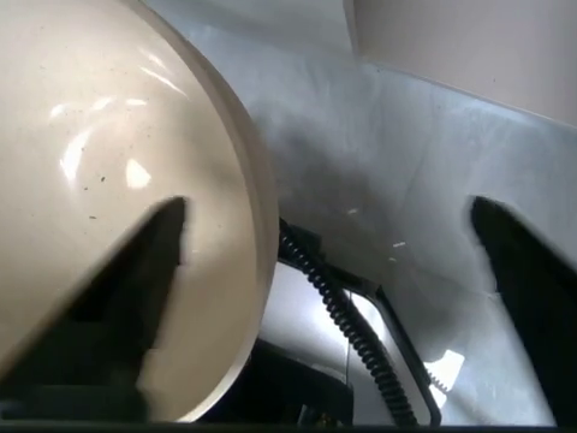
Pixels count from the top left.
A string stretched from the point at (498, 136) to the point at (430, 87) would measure 4.9in.
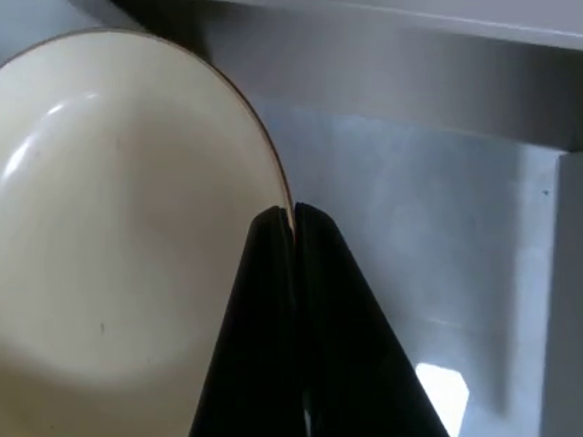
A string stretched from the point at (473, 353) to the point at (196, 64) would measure 24.8in.
